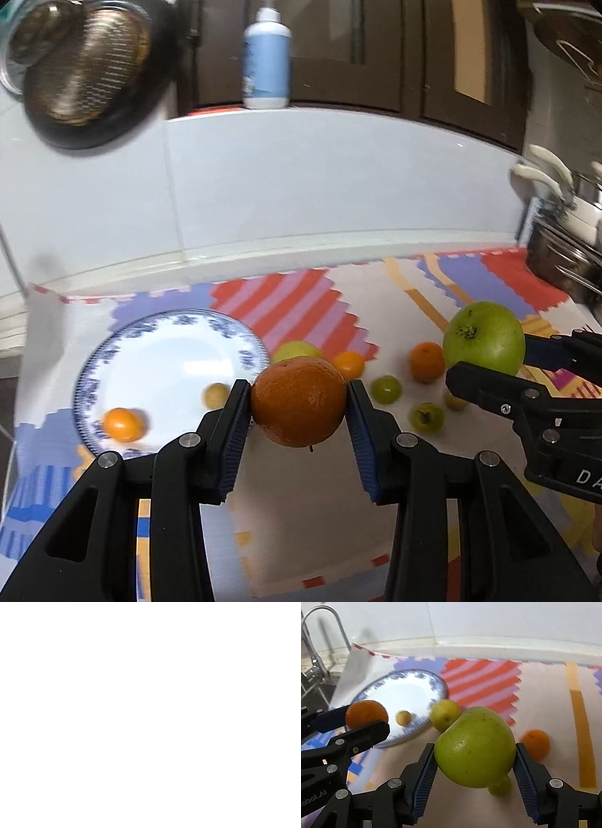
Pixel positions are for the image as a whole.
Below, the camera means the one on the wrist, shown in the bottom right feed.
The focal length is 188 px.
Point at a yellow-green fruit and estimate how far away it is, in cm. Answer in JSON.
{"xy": [445, 714], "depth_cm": 25.9}
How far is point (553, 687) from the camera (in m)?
0.334
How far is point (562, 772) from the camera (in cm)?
20.7
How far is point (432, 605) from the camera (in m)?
0.383
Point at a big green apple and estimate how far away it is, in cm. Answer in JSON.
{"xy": [475, 746], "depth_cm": 9.8}
